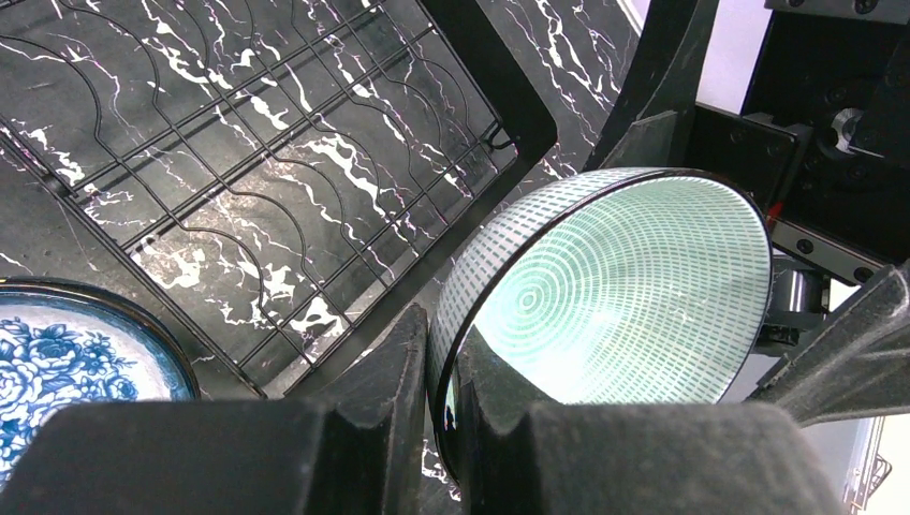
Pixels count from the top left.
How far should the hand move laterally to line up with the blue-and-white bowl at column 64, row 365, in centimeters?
17 centimeters left

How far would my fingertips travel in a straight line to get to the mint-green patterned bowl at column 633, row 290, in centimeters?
6 centimeters

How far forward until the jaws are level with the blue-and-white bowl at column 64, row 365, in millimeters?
13 millimeters

